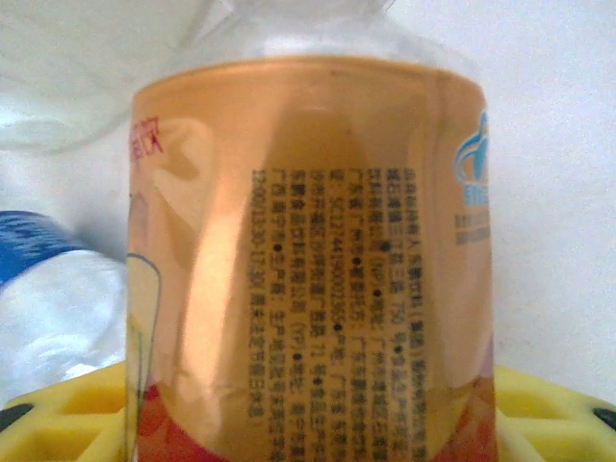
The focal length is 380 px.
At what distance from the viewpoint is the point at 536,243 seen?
0.12m

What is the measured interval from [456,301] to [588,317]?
0.278ft

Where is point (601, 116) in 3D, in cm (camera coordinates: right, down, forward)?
(8.9, -3.4, 11.3)

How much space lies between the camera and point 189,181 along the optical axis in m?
0.06

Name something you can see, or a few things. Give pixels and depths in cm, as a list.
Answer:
- amber bottle (308, 241): 5.6 cm

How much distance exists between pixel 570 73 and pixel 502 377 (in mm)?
97

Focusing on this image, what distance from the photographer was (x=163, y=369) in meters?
0.06

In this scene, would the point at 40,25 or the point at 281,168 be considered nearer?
the point at 281,168

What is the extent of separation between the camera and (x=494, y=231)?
124mm

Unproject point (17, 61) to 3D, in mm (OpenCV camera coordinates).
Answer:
(-87, -51, 113)

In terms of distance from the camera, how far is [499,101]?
0.399 ft

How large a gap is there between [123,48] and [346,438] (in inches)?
5.67

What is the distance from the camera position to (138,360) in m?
0.06

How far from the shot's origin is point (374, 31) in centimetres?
13.3

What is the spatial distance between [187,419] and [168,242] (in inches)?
1.05

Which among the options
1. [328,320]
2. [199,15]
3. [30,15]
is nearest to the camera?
[328,320]

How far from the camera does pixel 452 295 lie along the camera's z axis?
0.199 ft

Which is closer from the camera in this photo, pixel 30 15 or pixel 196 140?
pixel 196 140
